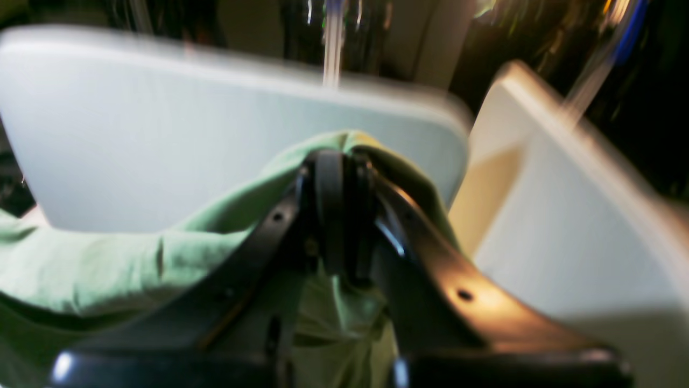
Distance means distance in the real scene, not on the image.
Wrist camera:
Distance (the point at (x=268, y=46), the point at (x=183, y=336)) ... 2.808 m.
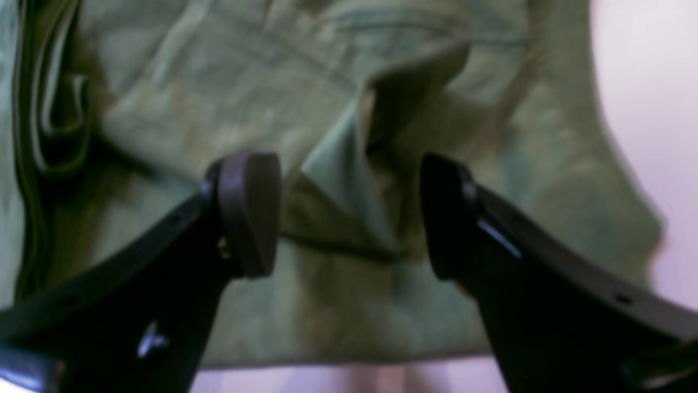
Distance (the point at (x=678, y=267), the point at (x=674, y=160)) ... 0.047 m.
